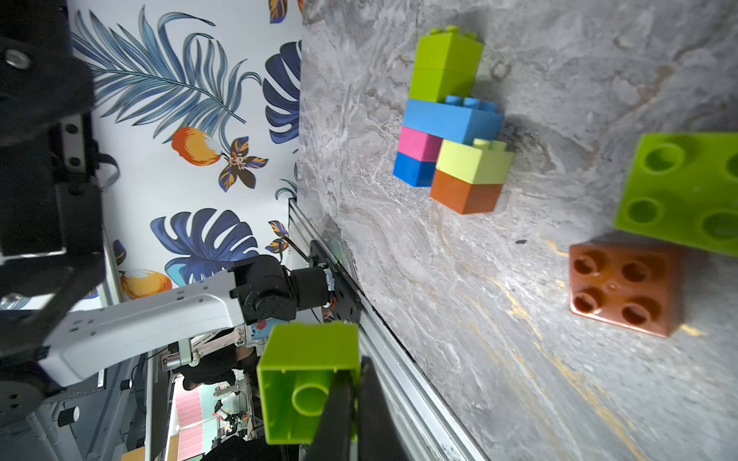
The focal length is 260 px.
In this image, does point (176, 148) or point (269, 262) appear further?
point (176, 148)

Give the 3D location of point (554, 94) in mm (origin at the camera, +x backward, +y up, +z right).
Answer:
(-141, 67, 107)

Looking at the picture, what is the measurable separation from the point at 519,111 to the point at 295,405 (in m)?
0.18

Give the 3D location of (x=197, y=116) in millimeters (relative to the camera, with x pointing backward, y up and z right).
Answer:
(-527, 208, -328)

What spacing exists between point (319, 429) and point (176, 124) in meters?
0.62

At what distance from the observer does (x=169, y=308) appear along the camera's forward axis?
31.1cm

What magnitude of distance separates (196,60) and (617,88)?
2.034 feet

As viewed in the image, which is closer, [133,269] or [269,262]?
[269,262]

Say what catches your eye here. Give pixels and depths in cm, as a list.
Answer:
- long blue brick (447,117): 16.8 cm

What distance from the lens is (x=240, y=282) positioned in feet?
1.16

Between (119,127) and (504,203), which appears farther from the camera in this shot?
(119,127)

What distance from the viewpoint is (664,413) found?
0.371 feet

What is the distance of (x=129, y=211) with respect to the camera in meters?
0.53

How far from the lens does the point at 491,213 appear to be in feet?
0.58

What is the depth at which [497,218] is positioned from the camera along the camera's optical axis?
0.17 meters

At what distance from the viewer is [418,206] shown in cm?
24.4

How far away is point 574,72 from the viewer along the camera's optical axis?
132 mm

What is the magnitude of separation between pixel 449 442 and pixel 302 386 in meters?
0.21
